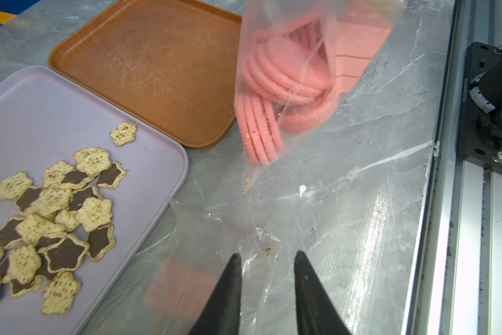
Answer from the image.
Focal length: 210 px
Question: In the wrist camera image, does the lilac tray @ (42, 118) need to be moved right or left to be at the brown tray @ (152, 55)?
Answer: right

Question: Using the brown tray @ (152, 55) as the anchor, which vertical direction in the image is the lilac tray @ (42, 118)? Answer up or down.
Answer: down

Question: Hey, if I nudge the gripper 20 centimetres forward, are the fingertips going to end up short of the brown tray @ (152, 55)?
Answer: yes

